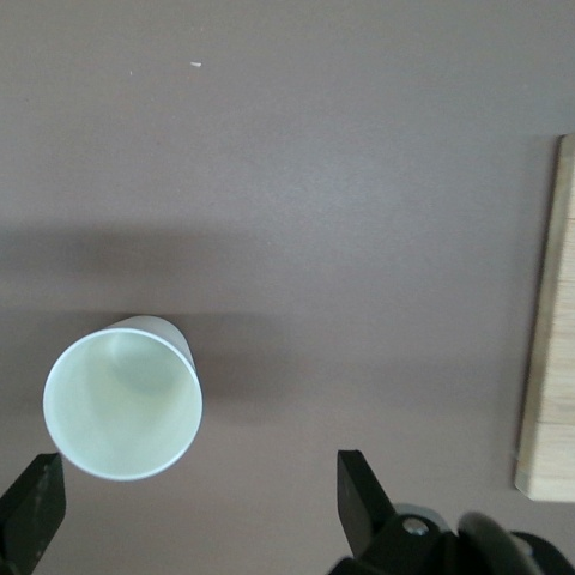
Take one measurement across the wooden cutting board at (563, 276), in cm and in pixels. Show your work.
Physical span: about 23.3 cm
Edges: (563, 138), (563, 500)
Span in the image = 500 - 138 = 362 px
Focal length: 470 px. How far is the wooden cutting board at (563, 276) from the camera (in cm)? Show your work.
Distance = focal length * physical span / span in the image = 470 * 23.3 / 362 = 30.3 cm
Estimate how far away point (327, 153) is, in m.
0.283
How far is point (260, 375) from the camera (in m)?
0.300
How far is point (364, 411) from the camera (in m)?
0.304
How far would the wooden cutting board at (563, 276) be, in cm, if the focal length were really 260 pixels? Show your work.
Distance = focal length * physical span / span in the image = 260 * 23.3 / 362 = 16.7 cm
